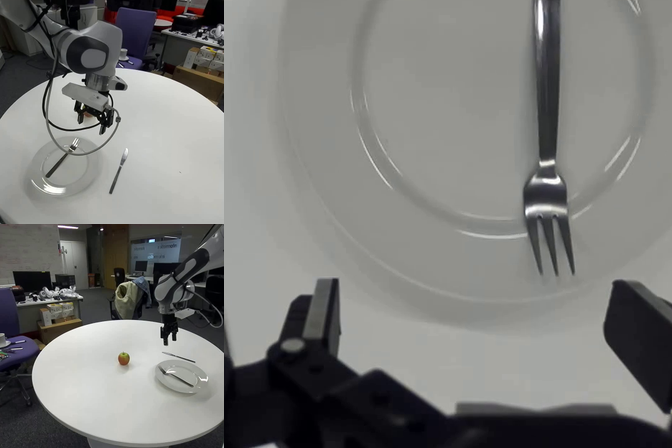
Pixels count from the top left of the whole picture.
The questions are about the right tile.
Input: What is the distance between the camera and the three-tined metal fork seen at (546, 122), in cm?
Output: About 30.7 cm
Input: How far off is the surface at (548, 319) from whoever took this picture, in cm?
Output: About 32.0 cm
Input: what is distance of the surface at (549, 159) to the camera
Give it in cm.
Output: About 31.0 cm
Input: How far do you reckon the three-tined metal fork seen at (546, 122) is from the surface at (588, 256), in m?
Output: About 0.086 m
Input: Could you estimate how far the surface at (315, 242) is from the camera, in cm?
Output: About 29.0 cm
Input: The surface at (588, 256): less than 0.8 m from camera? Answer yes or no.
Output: Yes
